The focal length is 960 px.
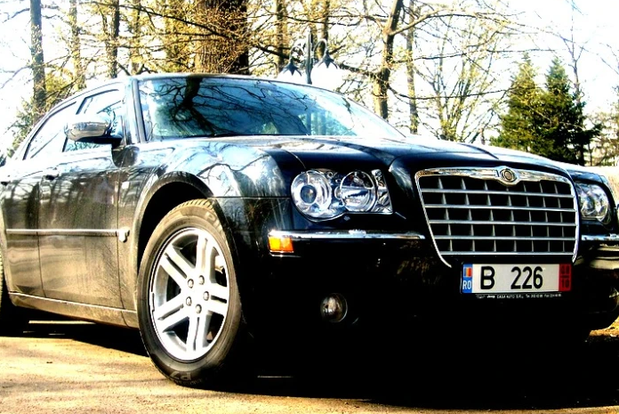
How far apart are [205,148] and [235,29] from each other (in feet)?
31.3

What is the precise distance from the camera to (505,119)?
32.1m

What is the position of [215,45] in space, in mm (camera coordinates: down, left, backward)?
(-2259, 1317, -13527)

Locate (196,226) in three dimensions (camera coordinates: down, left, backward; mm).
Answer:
(90, 519, -4406)

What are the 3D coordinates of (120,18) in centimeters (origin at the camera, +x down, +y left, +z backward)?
(-306, 307, -1562)

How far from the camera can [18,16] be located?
77.4 ft

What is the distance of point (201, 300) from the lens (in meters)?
4.44

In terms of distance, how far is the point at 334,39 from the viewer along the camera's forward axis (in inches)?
699

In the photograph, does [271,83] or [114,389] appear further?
[271,83]

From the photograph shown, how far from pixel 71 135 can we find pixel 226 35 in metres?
8.52

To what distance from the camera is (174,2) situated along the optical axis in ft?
47.3

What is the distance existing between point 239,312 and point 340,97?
2.73 metres

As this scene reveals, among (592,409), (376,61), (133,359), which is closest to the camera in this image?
(592,409)

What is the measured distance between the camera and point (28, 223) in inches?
242

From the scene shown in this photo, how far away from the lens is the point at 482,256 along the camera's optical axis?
4.23 metres

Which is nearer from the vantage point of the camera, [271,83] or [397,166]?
[397,166]

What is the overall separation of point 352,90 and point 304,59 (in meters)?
3.89

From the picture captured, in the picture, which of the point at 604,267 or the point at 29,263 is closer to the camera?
the point at 604,267

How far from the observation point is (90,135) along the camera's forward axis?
524 centimetres

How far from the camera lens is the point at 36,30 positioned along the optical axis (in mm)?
20513

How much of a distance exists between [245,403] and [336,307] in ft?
1.83

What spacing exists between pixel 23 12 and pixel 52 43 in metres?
5.66

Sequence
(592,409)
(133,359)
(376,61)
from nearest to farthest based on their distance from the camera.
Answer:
(592,409), (133,359), (376,61)
